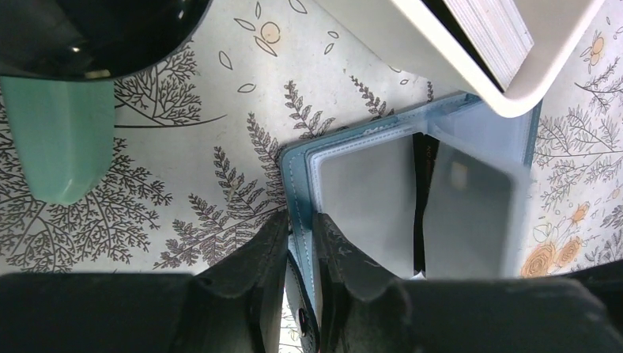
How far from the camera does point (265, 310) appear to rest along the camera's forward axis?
0.08 meters

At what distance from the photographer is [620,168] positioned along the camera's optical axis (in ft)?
0.91

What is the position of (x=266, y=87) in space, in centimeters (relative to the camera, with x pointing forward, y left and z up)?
(12.8, 1.7, 3.4)

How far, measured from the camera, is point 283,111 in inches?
5.30

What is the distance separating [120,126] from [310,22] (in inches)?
3.02

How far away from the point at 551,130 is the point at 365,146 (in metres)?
0.15

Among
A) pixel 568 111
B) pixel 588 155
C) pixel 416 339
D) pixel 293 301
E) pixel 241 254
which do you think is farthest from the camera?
pixel 588 155

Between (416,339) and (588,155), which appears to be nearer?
(416,339)

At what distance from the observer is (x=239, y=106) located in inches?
4.97

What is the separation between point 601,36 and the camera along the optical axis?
0.682ft

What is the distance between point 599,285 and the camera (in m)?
0.13

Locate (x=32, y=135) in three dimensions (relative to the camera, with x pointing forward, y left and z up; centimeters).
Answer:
(8.3, 7.0, 1.0)

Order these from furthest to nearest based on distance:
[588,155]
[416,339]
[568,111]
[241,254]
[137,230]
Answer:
[588,155] → [568,111] → [137,230] → [241,254] → [416,339]

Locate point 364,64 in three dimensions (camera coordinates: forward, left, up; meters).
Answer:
(0.143, -0.022, 0.047)

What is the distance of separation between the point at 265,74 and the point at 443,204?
109 mm

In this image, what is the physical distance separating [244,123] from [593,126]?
0.818 feet

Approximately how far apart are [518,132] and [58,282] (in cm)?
22.7

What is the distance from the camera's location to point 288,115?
0.446 ft

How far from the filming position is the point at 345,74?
0.14 m

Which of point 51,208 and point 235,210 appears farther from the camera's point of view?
point 235,210

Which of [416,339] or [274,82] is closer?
[416,339]

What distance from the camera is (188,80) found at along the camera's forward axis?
0.12 m
